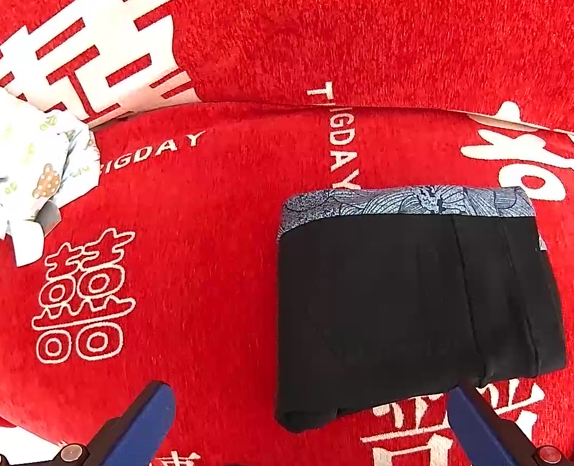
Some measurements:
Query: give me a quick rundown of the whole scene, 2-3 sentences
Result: A folded black garment with a blue-grey patterned band along its top edge lies on a plush red blanket with white characters and lettering. A light cloth with a small print is bunched up at the left edge. The two gripper fingers show at the bottom corners, and neither is holding anything.
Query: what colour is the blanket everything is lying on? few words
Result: red with white designs
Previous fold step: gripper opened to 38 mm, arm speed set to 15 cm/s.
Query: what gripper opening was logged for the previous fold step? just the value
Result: 38 mm
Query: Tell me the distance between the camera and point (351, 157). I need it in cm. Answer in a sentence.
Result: From the look of it, point (351, 157) is 39.5 cm from the camera.
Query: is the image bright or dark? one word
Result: Bright
